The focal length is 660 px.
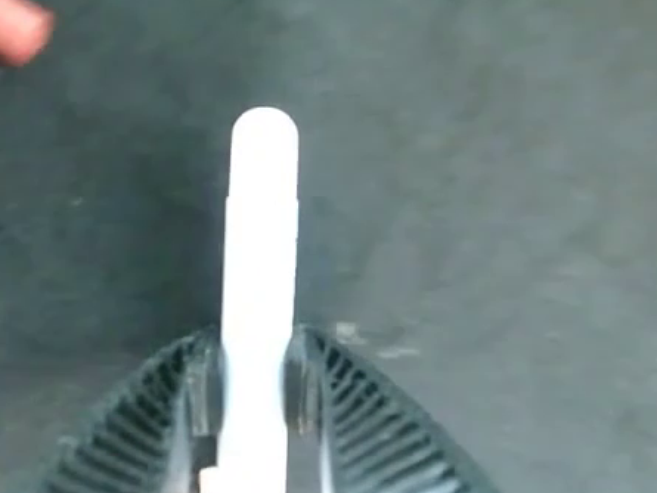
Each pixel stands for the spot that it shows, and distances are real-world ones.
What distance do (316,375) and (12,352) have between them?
0.06m

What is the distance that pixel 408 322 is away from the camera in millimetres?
143

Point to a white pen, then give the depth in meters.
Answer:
(263, 216), 0.125 meters

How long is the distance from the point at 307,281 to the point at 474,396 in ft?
0.15

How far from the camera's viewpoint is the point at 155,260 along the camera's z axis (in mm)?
130

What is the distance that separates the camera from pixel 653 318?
0.16m

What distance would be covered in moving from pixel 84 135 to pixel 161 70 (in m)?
0.02

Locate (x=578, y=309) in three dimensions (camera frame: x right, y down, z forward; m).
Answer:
(0.057, 0.014, 0.154)

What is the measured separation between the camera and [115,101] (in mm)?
127

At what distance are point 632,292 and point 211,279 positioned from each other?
3.82 inches

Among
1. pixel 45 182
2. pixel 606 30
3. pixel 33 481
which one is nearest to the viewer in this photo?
pixel 33 481

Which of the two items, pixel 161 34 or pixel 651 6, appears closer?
pixel 161 34

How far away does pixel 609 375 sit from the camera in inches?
6.17

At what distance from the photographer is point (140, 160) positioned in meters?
0.13

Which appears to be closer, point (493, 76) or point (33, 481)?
point (33, 481)

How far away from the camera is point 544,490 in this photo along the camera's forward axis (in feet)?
0.50

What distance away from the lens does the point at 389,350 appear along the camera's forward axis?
0.469 feet

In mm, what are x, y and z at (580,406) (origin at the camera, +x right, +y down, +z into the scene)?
(58, 37, 155)
